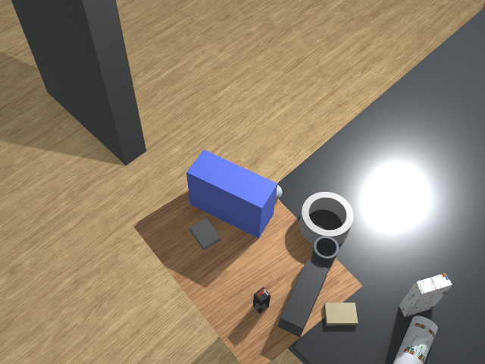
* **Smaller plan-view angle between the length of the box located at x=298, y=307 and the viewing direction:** 24 degrees
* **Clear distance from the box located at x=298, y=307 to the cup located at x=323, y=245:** 1 cm
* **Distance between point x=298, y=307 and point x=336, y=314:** 8 cm
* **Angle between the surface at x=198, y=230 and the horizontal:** 1 degree
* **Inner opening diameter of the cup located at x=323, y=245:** 4 cm
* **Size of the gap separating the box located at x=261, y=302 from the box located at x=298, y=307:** 3 cm
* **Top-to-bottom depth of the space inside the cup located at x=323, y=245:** 6 cm
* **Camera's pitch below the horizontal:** 56 degrees
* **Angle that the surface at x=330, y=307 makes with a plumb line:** 89 degrees
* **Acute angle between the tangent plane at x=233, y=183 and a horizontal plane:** 0 degrees
